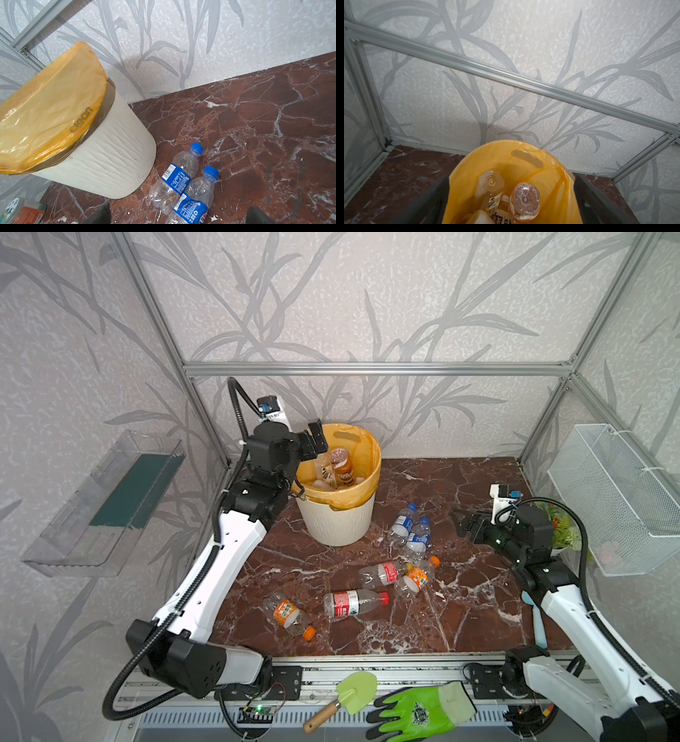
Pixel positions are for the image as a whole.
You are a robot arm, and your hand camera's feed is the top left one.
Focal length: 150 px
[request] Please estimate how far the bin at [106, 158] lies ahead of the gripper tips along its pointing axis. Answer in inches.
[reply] 7.6 in
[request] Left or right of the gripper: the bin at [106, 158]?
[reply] left
